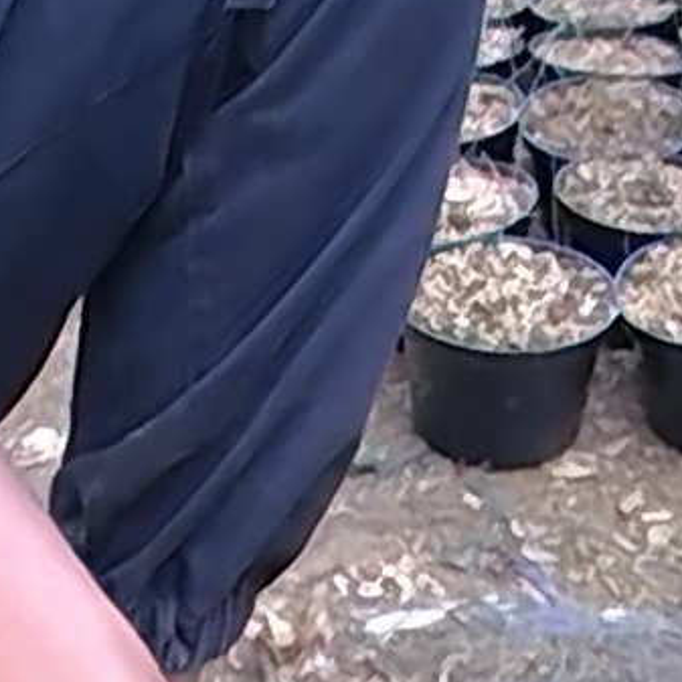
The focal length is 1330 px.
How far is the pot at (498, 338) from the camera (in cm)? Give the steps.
Opposite edges: (506, 235), (506, 469)
Actual span ≈ 15.7 cm
Apparent span = 469 - 235 = 234 px
Depth = focal length · actual span / apparent span = 1330 · 15.7 / 234 = 89.2 cm
